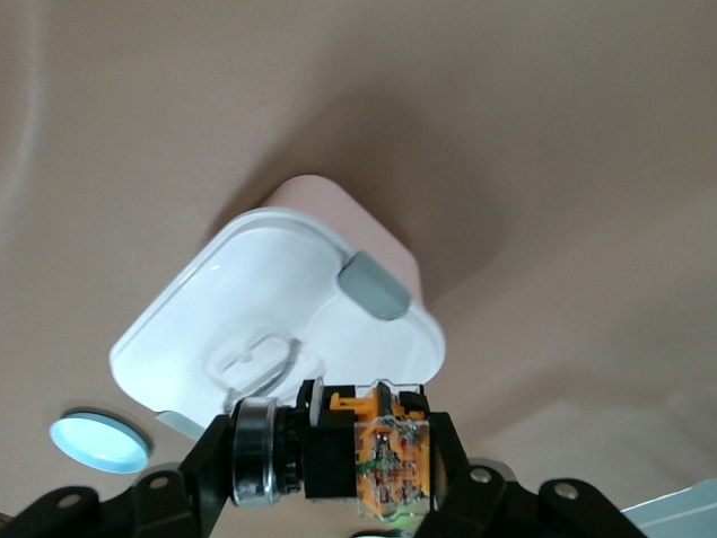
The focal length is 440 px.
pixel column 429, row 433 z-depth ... 13.9cm
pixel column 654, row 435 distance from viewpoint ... 66.5cm
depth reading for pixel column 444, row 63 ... 39.4cm
